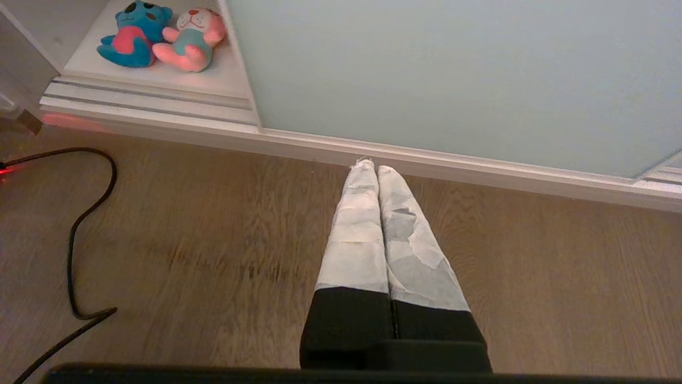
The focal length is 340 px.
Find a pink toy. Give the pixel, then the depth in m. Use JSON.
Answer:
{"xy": [193, 39], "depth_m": 0.785}

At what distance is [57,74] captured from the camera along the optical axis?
819mm

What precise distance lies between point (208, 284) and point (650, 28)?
0.835 meters

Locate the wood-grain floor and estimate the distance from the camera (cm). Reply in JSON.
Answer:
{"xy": [213, 240], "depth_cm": 74.1}

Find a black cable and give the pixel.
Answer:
[83, 216]

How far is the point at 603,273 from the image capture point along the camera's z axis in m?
0.753

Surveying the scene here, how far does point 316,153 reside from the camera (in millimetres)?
809

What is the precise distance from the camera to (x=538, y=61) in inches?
20.34

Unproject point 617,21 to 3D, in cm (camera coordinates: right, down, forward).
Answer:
(36.5, -22.8, 45.0)

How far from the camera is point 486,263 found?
74.9 cm

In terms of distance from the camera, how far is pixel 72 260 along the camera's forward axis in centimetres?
70.7

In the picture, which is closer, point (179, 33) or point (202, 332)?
point (202, 332)

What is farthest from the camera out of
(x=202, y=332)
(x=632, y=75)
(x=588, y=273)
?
(x=588, y=273)

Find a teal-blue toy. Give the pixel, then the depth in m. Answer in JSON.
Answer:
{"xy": [130, 34], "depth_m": 0.777}

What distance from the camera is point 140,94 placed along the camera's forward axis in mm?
809

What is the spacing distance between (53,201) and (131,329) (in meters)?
0.359

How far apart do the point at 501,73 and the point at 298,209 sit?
484 mm

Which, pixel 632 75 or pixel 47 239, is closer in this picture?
pixel 632 75

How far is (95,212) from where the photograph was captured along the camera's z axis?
0.756 m

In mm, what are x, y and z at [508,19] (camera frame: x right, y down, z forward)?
(225, -237, 463)

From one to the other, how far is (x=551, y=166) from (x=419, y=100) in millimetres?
360
